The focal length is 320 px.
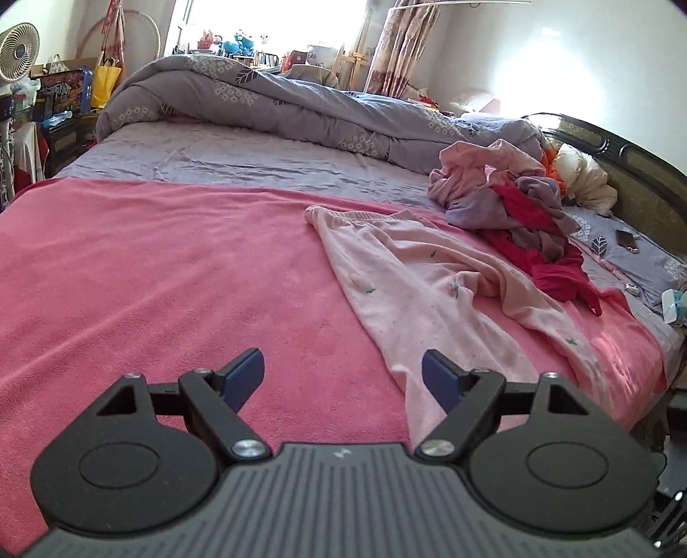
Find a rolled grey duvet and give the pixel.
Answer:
(301, 112)

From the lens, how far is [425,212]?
27.50 inches

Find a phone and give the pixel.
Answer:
(626,241)

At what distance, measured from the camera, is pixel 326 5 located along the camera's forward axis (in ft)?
6.778

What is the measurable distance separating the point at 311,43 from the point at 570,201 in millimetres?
2327

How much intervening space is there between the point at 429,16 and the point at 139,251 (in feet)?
8.834

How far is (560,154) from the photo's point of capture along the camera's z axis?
117.4 centimetres

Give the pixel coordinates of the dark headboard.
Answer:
[623,168]

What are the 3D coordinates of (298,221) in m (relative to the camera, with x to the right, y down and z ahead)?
(-0.070, -0.083, 0.461)

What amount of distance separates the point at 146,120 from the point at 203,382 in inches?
41.05

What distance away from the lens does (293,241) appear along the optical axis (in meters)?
0.401

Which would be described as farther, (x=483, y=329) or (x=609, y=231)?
(x=609, y=231)

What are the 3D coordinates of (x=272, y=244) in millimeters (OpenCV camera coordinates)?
(-89, -41, 381)

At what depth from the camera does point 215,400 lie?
0.256ft

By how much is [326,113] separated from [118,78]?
72.96 inches

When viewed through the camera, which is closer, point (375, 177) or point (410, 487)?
point (410, 487)

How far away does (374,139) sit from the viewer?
1020 millimetres

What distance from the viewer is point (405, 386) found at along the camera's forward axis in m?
0.236

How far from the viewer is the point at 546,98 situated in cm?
138.8

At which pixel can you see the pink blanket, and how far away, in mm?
(150, 266), 273 mm

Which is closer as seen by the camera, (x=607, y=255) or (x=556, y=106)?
(x=607, y=255)

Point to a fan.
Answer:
[17, 52]
